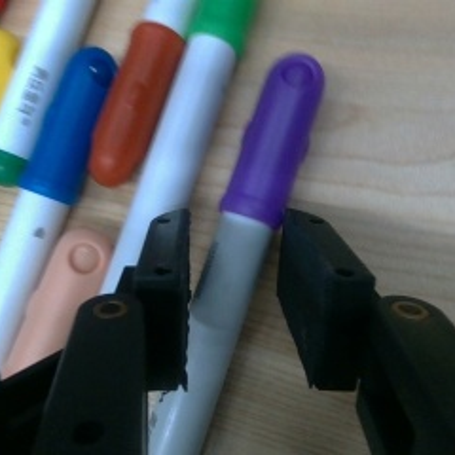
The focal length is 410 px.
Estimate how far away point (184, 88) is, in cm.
11.3
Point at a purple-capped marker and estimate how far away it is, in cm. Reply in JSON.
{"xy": [277, 131], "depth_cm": 10.2}
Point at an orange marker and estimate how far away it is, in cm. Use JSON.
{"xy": [135, 101], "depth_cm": 11.4}
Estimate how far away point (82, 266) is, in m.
0.111
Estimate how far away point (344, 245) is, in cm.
7.8
